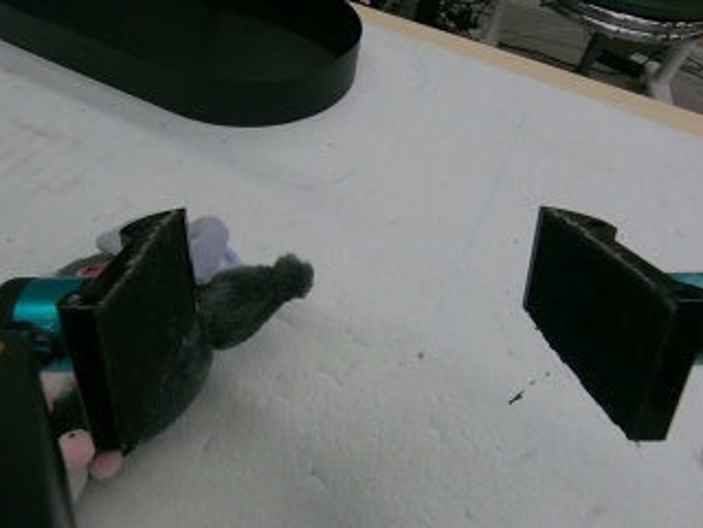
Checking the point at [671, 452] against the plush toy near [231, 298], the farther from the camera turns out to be the point at [671, 452].
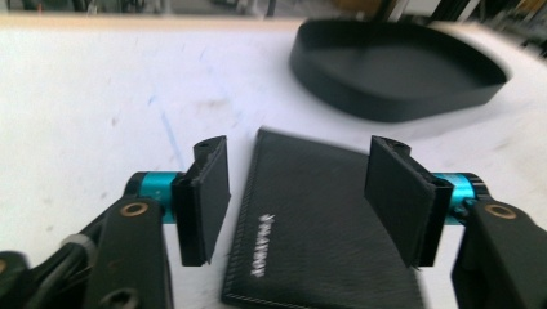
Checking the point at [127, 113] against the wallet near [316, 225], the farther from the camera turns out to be the point at [127, 113].
